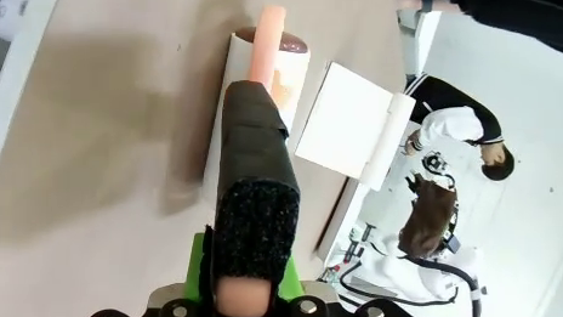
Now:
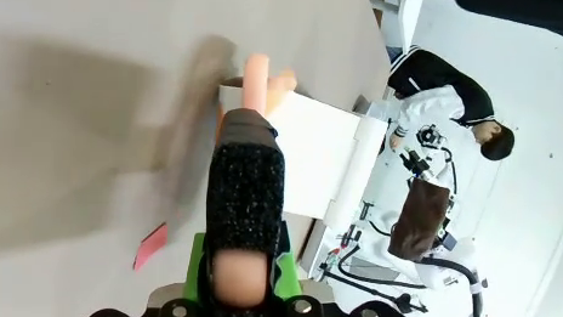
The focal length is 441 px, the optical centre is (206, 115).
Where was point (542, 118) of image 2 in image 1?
[548, 144]
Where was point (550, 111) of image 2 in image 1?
[556, 138]
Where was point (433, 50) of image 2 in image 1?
[443, 78]
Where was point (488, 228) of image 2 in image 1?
[489, 251]
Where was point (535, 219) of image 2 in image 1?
[536, 243]
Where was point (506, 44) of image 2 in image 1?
[516, 70]
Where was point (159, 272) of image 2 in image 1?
hidden
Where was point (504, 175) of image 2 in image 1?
[507, 199]
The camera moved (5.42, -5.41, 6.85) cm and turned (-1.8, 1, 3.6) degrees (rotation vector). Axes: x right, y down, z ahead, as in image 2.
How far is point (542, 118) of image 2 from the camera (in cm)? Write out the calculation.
Same point in image 1: (548, 144)
Lens distortion: too large to triangulate
Depth by eye ≈ 309.8 cm
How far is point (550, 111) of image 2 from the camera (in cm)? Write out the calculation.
Same point in image 1: (556, 138)
Lens distortion: too large to triangulate
Depth by eye ≈ 306.2 cm
